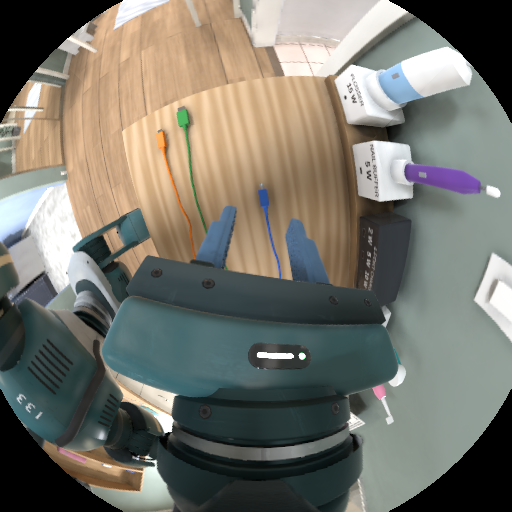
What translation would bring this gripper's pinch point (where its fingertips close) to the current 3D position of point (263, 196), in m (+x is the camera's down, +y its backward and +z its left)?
(-0.061, -0.106, -0.006)

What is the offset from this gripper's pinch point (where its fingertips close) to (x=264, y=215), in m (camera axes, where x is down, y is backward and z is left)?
(-0.036, -0.129, -0.009)

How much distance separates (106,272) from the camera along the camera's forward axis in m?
0.37

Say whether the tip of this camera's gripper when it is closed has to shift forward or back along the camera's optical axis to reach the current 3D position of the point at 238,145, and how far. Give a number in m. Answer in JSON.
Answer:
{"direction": "forward", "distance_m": 0.078}

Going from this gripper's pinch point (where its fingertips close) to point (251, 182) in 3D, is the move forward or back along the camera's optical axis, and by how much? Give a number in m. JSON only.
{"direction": "forward", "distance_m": 0.105}

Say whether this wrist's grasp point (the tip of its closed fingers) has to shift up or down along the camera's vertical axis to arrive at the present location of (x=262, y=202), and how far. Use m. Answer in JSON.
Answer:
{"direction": "up", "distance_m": 0.053}

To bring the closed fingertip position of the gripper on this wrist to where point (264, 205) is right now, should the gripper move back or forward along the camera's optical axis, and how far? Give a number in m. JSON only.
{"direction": "forward", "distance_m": 0.112}

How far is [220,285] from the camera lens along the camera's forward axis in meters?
0.06

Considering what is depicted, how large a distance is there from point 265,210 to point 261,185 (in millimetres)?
40

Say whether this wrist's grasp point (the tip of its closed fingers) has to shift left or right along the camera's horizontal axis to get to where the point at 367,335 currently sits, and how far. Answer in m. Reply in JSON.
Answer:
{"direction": "right", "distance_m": 0.038}

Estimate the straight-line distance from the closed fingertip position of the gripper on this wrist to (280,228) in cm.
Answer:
14.5

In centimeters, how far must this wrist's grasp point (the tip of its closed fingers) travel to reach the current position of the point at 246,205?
13.3

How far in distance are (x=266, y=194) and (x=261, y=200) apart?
12mm

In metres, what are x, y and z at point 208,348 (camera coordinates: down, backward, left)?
(0.026, -0.042, 0.013)

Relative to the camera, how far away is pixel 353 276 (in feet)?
1.03

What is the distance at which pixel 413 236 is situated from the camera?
216mm

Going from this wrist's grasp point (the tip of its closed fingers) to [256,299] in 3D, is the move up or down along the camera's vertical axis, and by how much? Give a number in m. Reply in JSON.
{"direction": "down", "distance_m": 0.045}

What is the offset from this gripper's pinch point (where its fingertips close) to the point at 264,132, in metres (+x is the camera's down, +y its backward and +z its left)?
(-0.160, -0.070, -0.008)

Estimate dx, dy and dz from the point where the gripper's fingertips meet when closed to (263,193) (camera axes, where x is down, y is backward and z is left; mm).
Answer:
(-66, -104, -6)
